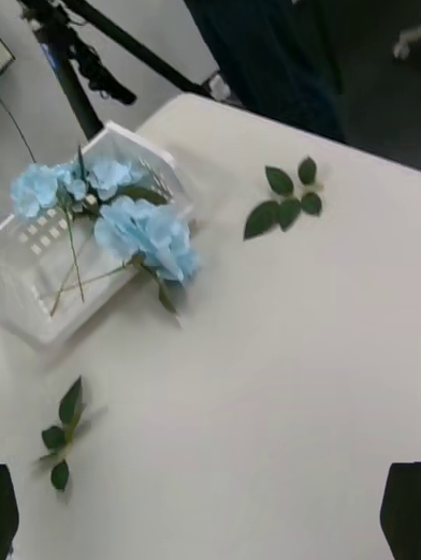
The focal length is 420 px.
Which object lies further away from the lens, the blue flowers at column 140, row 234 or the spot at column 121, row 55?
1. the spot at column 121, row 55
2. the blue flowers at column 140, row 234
1
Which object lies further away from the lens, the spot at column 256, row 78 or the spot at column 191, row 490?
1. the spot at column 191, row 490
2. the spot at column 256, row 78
2
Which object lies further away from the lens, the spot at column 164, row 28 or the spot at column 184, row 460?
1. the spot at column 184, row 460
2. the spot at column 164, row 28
2
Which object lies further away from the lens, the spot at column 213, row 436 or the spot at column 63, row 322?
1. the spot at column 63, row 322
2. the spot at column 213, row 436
1
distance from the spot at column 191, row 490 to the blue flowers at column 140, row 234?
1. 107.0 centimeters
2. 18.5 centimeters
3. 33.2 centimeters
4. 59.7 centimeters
3
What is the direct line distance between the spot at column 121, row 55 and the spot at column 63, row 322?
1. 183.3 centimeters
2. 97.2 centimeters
1
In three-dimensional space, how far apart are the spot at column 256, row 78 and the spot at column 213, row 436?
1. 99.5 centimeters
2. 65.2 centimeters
1
